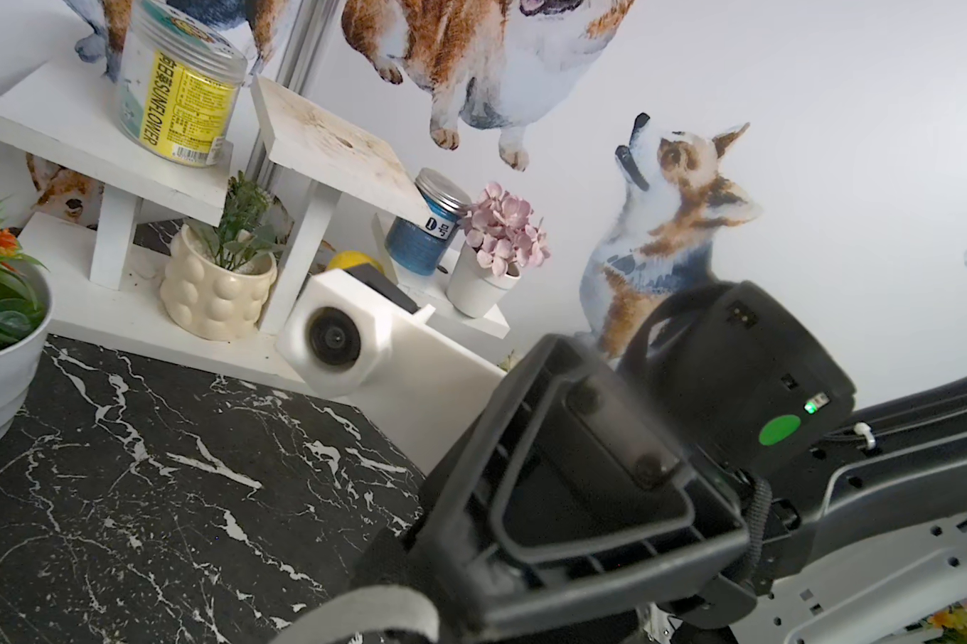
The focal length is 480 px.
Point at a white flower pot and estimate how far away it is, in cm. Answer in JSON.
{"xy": [476, 287], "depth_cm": 49.1}
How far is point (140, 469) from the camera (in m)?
0.379
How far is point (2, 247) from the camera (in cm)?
28.1
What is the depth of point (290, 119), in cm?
41.0
